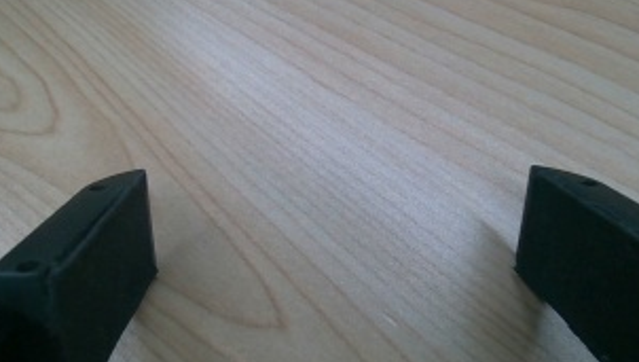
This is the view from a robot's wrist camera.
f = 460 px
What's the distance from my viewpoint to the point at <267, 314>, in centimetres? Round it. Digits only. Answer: 10
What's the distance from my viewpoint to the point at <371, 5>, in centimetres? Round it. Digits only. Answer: 14
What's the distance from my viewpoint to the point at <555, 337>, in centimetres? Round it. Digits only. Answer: 10
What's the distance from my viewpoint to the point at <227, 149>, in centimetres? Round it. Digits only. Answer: 11
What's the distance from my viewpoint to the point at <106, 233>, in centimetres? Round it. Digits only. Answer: 7
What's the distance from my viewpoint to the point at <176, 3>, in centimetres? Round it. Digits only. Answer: 14
